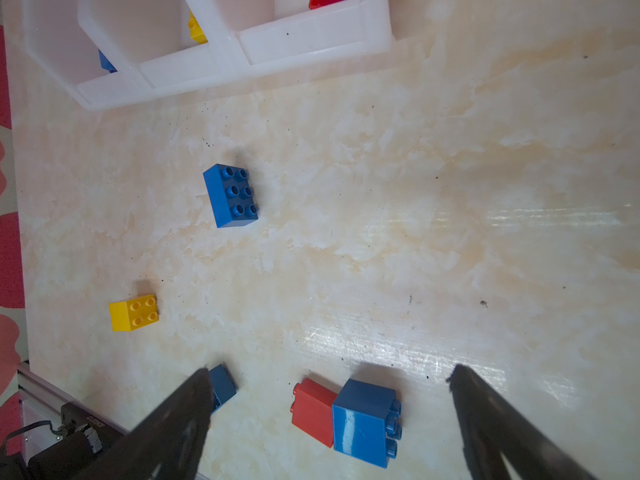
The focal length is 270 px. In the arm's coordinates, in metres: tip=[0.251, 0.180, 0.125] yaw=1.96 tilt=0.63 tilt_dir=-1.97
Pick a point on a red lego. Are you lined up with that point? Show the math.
Red lego: at (310, 409)
Where the gripper would land if lowered straight down: (399, 297)
Offset right in the picture ≈ -0.069 m
Offset up in the picture ≈ -0.091 m
Picture right, in the arm's axes = (cos(yaw), sin(yaw)) = (cos(1.96), sin(1.96)) = (-0.379, 0.925)
Picture up, in the arm's axes = (-sin(yaw), cos(yaw)) = (-0.925, -0.379)
Move = offset right · picture right + offset up · picture up = -0.069 · (-0.379, 0.925) + (-0.091) · (-0.925, -0.379) = (0.110, -0.029) m
Goal = tip + move = (0.251, 0.180) + (0.110, -0.029) = (0.361, 0.151) m
Length of the move = √(0.110² + (-0.029)²) = 0.114 m
Lined up (within 0.02 m)? 0.114 ≥ 0.02, so no
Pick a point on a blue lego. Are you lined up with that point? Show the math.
Blue lego: at (230, 192)
Where the gripper would land if lowered straight down: (399, 297)
Offset right in the picture ≈ -0.135 m
Offset up in the picture ≈ 0.075 m
Picture right, in the arm's axes = (cos(yaw), sin(yaw)) = (cos(1.96), sin(1.96)) = (-0.379, 0.925)
Picture up, in the arm's axes = (-sin(yaw), cos(yaw)) = (-0.925, -0.379)
Move = offset right · picture right + offset up · picture up = -0.135 · (-0.379, 0.925) + 0.075 · (-0.925, -0.379) = (-0.018, -0.153) m
Goal = tip + move = (0.251, 0.180) + (-0.018, -0.153) = (0.233, 0.027) m
Length of the move = √((-0.018)² + (-0.153)²) = 0.154 m
Lined up (within 0.02 m)? 0.154 ≥ 0.02, so no
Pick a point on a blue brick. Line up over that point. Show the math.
Blue brick: at (366, 407)
Where the gripper would land if lowered straight down: (399, 297)
Offset right in the picture ≈ -0.017 m
Offset up in the picture ≈ -0.069 m
Picture right, in the arm's axes = (cos(yaw), sin(yaw)) = (cos(1.96), sin(1.96)) = (-0.379, 0.925)
Picture up, in the arm's axes = (-sin(yaw), cos(yaw)) = (-0.925, -0.379)
Move = offset right · picture right + offset up · picture up = -0.017 · (-0.379, 0.925) + (-0.069) · (-0.925, -0.379) = (0.070, 0.010) m
Goal = tip + move = (0.251, 0.180) + (0.070, 0.010) = (0.321, 0.190) m
Length of the move = √(0.070² + 0.010²) = 0.071 m
Lined up before the move (within 0.02 m)? 0.071 ≥ 0.02, so no
